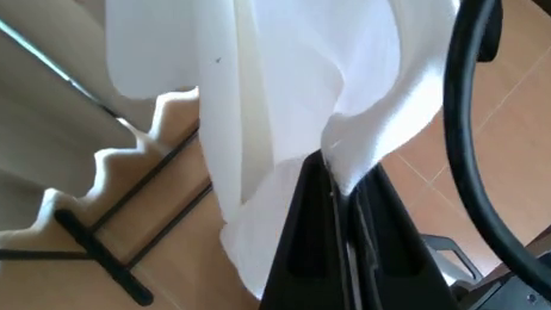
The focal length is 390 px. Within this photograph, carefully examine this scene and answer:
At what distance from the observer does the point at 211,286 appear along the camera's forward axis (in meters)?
1.206

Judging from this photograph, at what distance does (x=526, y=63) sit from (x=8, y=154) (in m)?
1.607

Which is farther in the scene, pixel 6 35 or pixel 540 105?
pixel 540 105

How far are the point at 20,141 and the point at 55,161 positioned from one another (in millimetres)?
147

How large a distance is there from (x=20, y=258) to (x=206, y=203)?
52.9 centimetres

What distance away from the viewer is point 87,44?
0.874 metres

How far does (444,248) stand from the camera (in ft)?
3.243

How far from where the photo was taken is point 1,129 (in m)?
0.873

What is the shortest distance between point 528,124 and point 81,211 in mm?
1529

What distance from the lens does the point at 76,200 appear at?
128.7cm

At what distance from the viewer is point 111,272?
119.9 centimetres

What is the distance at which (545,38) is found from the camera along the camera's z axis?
138.9 centimetres

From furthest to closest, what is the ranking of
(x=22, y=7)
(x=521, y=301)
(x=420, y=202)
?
(x=420, y=202) → (x=22, y=7) → (x=521, y=301)

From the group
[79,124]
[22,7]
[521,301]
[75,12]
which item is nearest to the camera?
[521,301]

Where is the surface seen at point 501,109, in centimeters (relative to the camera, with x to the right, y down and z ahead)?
(79.9, -16.3, 131.5)

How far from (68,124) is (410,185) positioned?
1.014 metres

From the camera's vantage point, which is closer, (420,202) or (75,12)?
(75,12)

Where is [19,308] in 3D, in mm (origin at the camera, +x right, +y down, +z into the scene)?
(-772, 467, 1218)

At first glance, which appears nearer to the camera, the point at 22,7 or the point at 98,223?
the point at 22,7

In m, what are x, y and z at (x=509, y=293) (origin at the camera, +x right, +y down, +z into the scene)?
(0.210, 0.125, 0.323)

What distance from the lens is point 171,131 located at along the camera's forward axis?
1342mm

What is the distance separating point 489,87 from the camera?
1342mm

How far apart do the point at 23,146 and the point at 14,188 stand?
204mm
